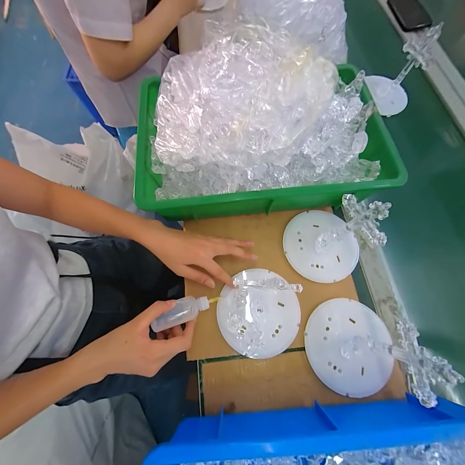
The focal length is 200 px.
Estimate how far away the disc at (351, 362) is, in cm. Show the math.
Endpoints: (349, 299), (349, 397)
Real size ≈ 15.0 cm
Apparent size = 397 − 299 = 98 px
Distance from the camera = focal length × real size / apparent size = 200 × 15.0 / 98 = 30.6 cm
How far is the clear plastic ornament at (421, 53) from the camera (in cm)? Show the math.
Endpoints: (442, 22), (396, 83)
Real size ≈ 16.6 cm
Apparent size = √((442 − 396)² + (83 − 22)²) = 76 px
Distance from the camera = focal length × real size / apparent size = 200 × 16.6 / 76 = 43.7 cm
